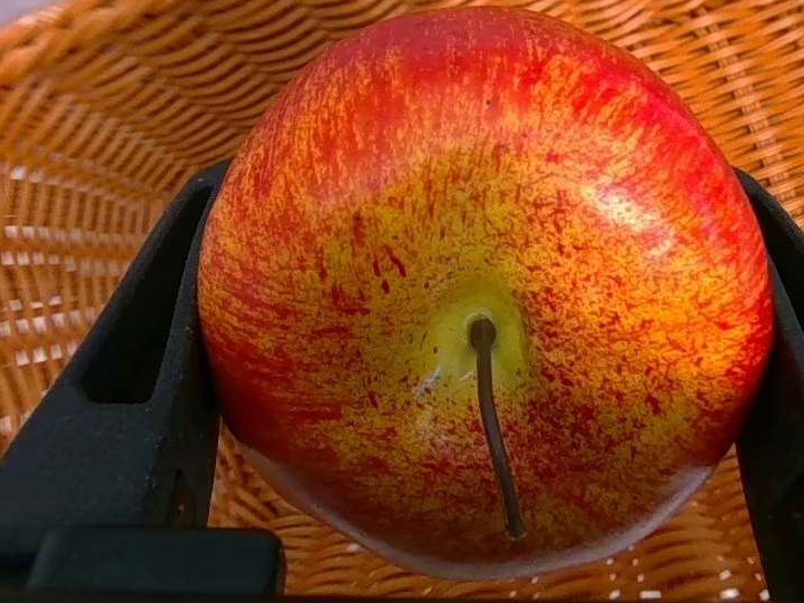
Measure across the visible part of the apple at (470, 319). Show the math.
Actual span ≈ 7.2 cm
Edges: (345, 533), (628, 53)
Apparent span = √((628 − 345)² + (533 − 53)²) = 557 px
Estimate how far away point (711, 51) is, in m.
0.235
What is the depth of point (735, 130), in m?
0.231
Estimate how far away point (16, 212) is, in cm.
21.1
